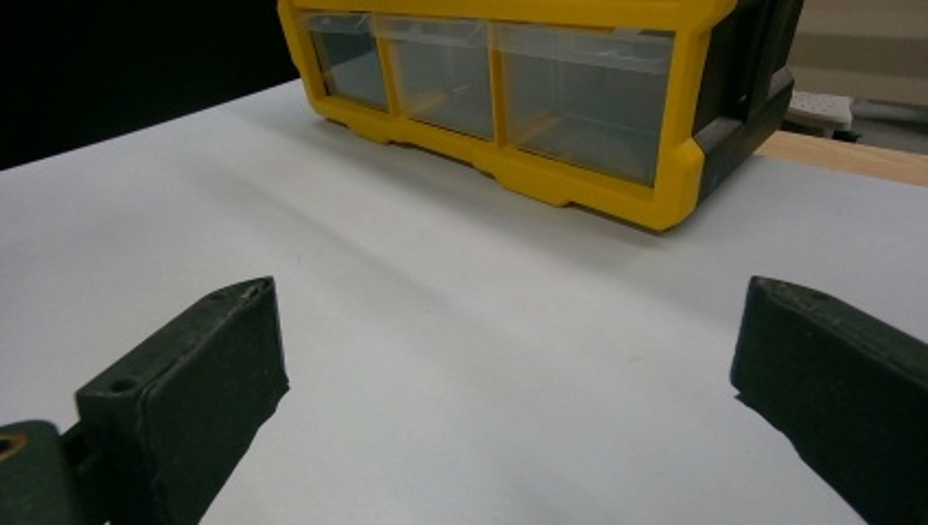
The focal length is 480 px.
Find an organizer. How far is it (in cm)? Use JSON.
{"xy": [605, 101], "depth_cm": 26.0}
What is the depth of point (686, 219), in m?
0.279
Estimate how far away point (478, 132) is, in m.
0.347
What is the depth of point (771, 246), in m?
0.251
